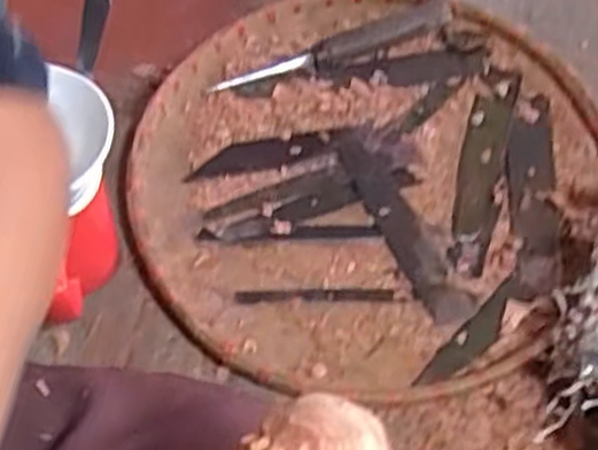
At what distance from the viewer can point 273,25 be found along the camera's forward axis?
62.9 centimetres

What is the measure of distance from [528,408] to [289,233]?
168mm

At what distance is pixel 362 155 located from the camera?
572 millimetres

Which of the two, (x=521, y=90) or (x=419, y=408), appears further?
(x=521, y=90)

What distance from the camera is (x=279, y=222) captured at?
542mm

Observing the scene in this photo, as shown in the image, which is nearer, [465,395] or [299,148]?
[465,395]

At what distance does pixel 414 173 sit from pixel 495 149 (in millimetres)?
56

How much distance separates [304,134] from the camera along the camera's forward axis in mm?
583

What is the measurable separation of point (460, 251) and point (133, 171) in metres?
0.21

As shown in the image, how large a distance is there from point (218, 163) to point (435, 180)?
13.9cm

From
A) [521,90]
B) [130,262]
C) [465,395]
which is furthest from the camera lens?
[521,90]

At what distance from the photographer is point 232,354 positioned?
485 mm

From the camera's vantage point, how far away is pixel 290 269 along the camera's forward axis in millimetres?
528

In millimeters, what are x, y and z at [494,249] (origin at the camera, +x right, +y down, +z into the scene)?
(115, 14, 528)

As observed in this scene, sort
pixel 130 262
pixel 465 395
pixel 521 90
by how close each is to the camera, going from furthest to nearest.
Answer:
pixel 521 90, pixel 130 262, pixel 465 395

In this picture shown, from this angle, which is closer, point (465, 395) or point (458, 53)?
point (465, 395)

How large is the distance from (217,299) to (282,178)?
0.10 meters

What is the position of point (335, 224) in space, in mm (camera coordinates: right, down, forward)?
(22, 0, 544)

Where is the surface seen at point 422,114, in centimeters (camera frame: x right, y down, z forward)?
(8.3, -7.4, 59.3)

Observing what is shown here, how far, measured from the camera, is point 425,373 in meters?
0.48

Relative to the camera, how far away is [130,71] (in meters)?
0.69

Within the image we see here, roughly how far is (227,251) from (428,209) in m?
0.13

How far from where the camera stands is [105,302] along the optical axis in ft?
1.70
